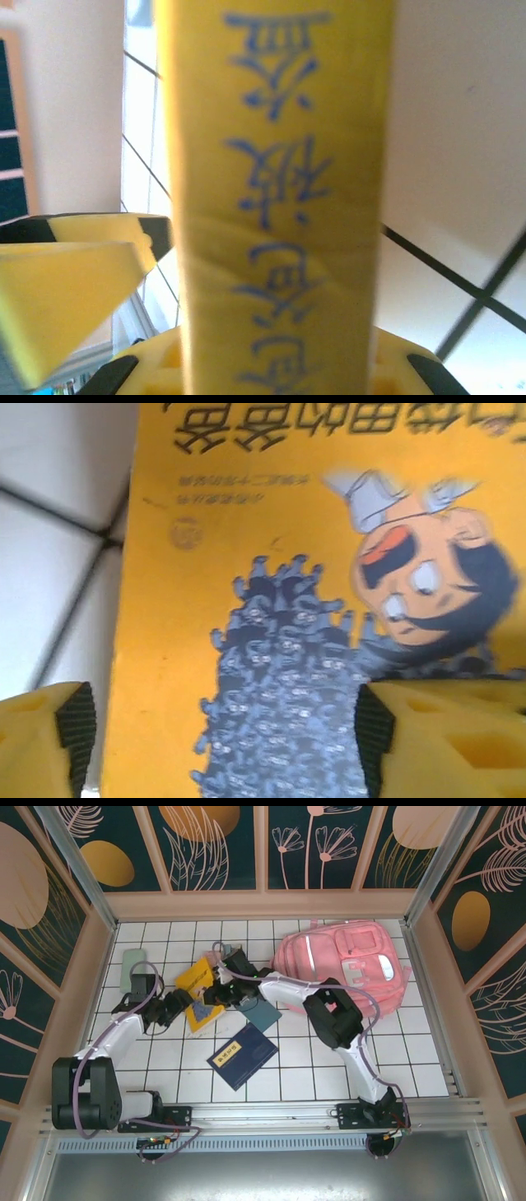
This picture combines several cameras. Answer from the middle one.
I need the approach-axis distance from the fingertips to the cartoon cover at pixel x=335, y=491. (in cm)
4.6 cm
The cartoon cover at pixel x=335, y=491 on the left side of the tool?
No
